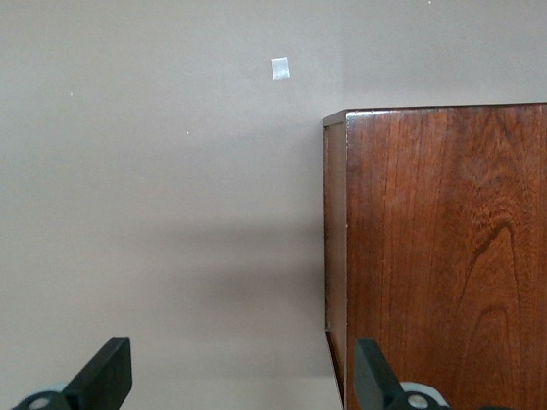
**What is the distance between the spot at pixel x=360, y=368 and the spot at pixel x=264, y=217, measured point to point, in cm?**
45.7

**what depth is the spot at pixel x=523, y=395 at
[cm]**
41.2

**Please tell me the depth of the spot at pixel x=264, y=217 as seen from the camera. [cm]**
59.4

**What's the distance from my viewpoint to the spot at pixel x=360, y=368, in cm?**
14.1

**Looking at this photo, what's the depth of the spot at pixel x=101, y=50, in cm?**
55.2

